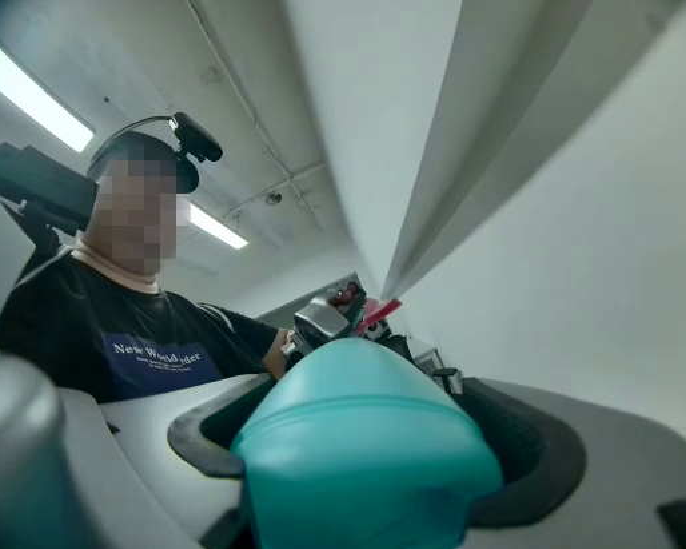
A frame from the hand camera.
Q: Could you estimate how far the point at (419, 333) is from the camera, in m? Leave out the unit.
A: 2.062
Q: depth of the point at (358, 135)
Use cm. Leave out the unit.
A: 68.3
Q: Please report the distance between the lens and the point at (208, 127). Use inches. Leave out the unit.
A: 58.8
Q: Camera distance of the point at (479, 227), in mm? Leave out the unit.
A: 500
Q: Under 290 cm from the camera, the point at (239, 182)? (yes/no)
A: Yes.
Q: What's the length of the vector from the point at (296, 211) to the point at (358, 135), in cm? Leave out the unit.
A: 273.1
